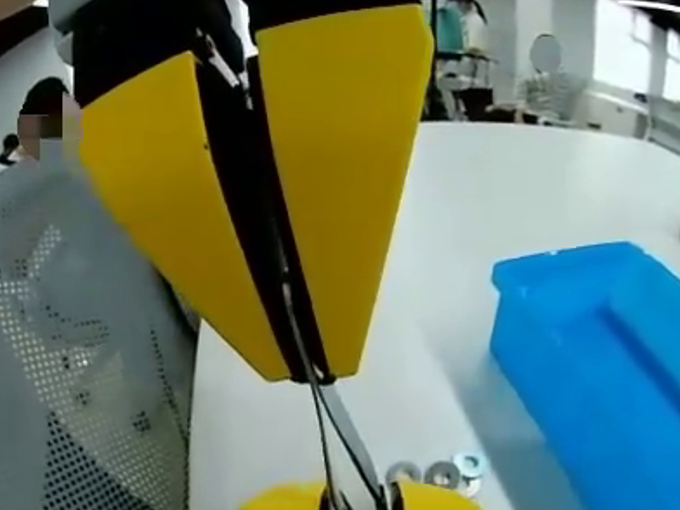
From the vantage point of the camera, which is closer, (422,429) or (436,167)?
(422,429)

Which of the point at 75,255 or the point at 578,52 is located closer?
the point at 75,255

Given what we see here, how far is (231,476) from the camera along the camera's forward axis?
13.6 centimetres

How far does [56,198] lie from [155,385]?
125mm

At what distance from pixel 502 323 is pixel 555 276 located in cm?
4.3

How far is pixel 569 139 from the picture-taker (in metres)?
0.645

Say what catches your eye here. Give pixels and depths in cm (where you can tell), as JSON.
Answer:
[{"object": "grey mesh chair", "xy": [7, 380]}, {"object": "blue container", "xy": [545, 380], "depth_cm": 13.4}]

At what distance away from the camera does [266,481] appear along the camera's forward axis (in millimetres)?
133

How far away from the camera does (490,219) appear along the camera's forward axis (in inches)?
12.72

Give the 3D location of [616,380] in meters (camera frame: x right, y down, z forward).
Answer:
(0.154, 0.065, 0.152)

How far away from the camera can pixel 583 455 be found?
0.106m

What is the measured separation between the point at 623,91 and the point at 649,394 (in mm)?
5726

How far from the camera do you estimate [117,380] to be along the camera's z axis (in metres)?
0.155

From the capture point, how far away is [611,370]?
15.9 cm

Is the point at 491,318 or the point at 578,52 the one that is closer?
the point at 491,318

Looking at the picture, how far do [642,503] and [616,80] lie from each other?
227.60 inches

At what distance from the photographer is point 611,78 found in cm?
361.1

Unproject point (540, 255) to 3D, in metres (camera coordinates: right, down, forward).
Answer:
(0.104, -0.002, 0.171)
